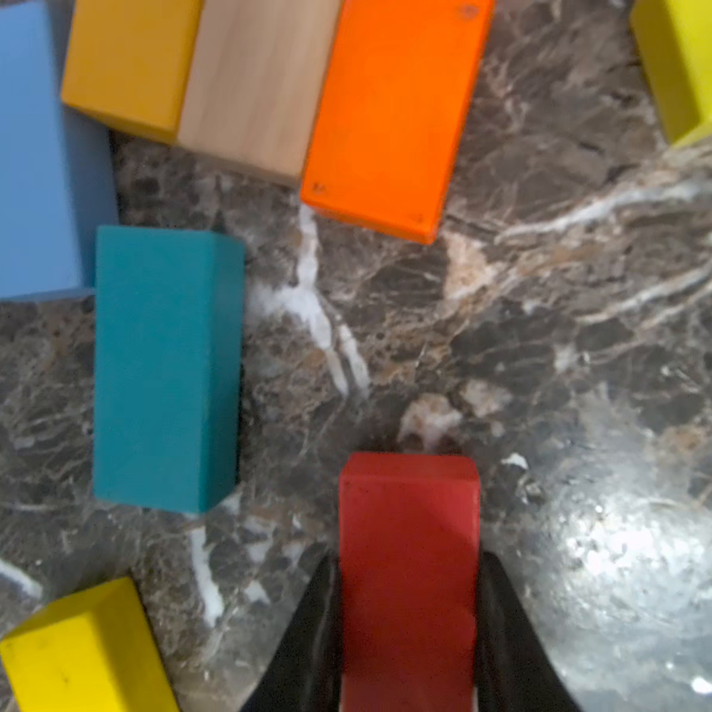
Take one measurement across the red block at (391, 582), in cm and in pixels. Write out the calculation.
Real span: about 2.8 cm
Opposite edges: (342, 582), (475, 582)
Span in pixels = 475 - 342 = 133 px
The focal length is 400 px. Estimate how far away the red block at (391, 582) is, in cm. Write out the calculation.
Distance = focal length * real span / span in pixels = 400 * 2.8 / 133 = 8.4 cm
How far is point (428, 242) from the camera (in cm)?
9.0
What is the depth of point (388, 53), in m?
0.08
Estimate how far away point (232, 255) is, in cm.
9.4
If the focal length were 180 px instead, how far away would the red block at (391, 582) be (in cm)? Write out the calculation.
Distance = focal length * real span / span in pixels = 180 * 2.8 / 133 = 3.8 cm
